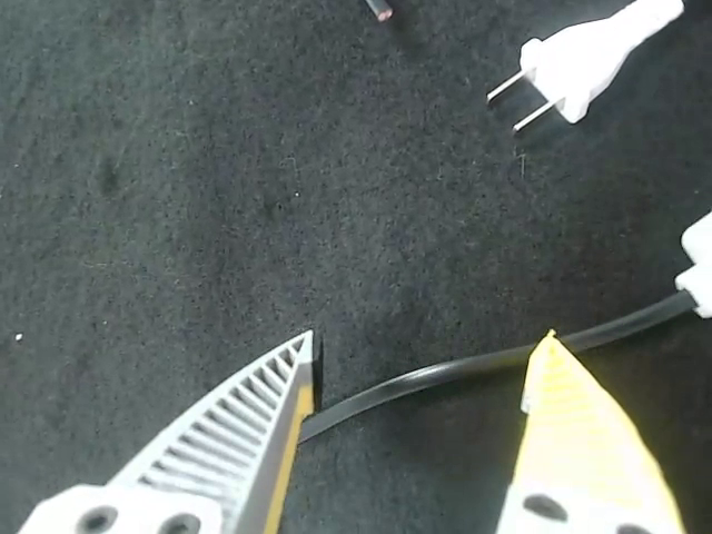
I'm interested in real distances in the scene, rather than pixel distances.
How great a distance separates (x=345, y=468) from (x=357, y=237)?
0.221 feet

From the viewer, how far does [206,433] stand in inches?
3.61

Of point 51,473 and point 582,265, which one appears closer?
point 582,265

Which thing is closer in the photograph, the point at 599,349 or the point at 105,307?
the point at 599,349

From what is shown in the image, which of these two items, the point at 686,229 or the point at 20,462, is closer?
the point at 686,229

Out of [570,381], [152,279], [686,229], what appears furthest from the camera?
[152,279]

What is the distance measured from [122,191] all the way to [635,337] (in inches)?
6.54

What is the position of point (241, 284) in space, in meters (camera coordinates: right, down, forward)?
(-0.036, 0.005, 0.160)

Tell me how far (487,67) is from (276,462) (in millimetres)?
123

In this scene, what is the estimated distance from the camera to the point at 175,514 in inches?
2.80

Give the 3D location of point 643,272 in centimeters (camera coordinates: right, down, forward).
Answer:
(7.5, 0.1, 13.1)

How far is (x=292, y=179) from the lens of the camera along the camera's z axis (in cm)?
16.1

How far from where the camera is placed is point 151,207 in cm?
17.2

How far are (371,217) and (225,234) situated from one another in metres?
0.049

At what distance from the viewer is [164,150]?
0.174 m

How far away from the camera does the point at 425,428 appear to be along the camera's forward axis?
0.140 metres

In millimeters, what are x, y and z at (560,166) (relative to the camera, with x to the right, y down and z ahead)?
(57, -28, 140)

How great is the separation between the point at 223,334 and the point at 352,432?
0.167 feet

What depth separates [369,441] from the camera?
0.143 metres

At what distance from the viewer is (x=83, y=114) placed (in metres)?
0.185

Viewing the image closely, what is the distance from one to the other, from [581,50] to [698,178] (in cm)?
4.6

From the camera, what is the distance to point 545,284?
0.137 meters

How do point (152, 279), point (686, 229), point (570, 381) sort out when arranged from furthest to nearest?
1. point (152, 279)
2. point (686, 229)
3. point (570, 381)
